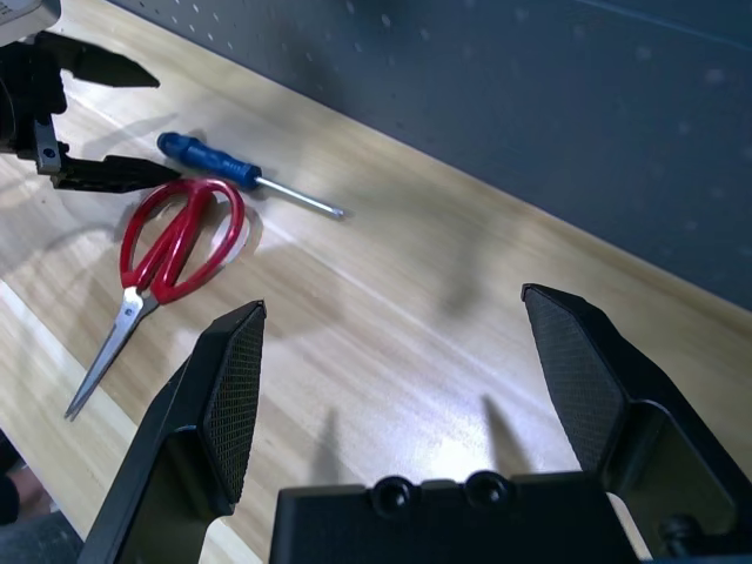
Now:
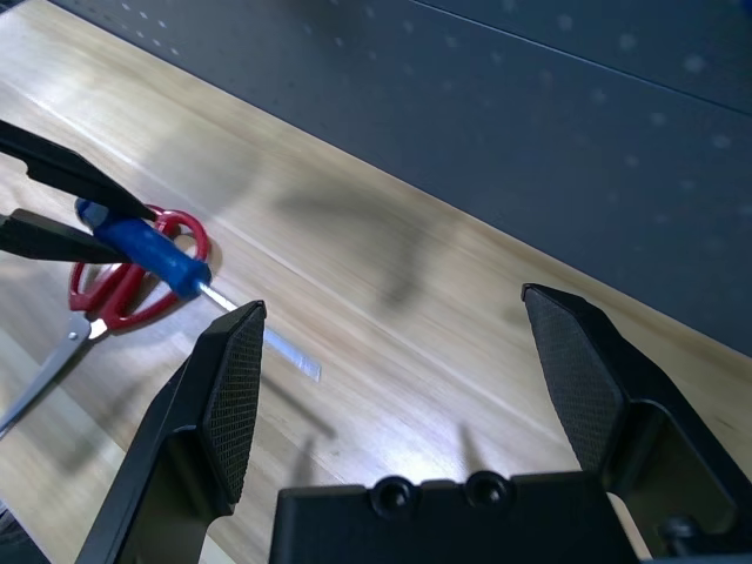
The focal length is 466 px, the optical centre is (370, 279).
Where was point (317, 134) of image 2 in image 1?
[363, 120]
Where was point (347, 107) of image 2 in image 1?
[396, 91]
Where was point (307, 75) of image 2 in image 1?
[351, 58]
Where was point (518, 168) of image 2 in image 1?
[597, 159]
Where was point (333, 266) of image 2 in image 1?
[384, 269]
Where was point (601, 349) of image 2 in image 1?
on the gripper
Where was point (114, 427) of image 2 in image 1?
hidden
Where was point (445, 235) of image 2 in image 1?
[508, 232]
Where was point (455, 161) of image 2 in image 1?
[520, 150]
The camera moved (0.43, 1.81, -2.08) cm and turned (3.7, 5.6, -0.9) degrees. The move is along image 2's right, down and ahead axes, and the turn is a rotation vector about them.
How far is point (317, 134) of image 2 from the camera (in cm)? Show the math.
Match in image 1: (363, 120)
Lens distortion: small
Without the rotation = (363, 120) rotated by (-3.7, -5.6, 0.9) degrees = (320, 152)
Parallax in y = 152 − 134 = 18 px
Pixels from centre = 152 − 279 = -127 px
Depth = (focal length × move down − pixels from centre × move ahead) / parallax = (466 × 1.81 − (-127) × (-2.08)) / 18 = (843.46 − 264.16) / 18 = 579.3 / 18 = 32.2 cm
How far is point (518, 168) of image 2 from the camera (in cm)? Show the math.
Match in image 1: (597, 159)
Lens distortion: small
Without the rotation = (597, 159) rotated by (-3.7, -5.6, 0.9) degrees = (542, 198)
Parallax in y = 198 − 168 = 30 px
Pixels from centre = 198 − 279 = -81 px
Depth = (focal length × move down − pixels from centre × move ahead) / parallax = (466 × 1.81 − (-81) × (-2.08)) / 30 = (843.46 − 168.48) / 30 = 674.98 / 30 = 22.5 cm
